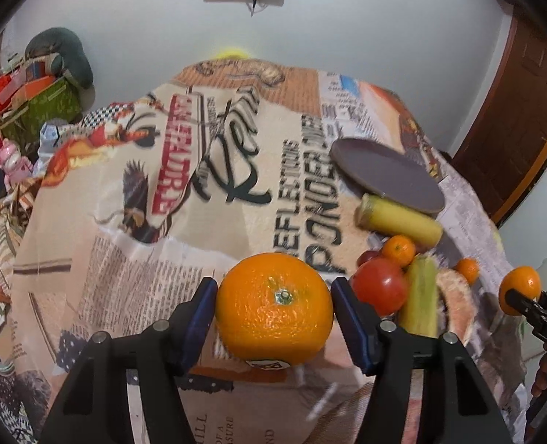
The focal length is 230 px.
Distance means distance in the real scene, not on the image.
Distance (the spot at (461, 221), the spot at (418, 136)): 0.273 metres
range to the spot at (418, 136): 0.449 metres
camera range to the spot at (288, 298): 0.095 metres
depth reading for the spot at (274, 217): 0.224 metres
